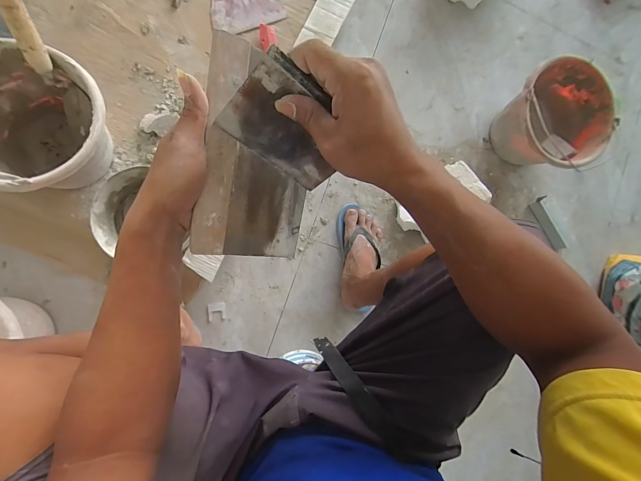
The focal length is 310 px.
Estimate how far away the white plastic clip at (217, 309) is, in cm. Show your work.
Endpoints: (211, 303), (211, 321)
Physical span ~ 4.3 cm
Apparent span = 321 - 303 = 18 px
Distance = focal length * physical span / apparent span = 310 * 4.3 / 18 = 74.1 cm
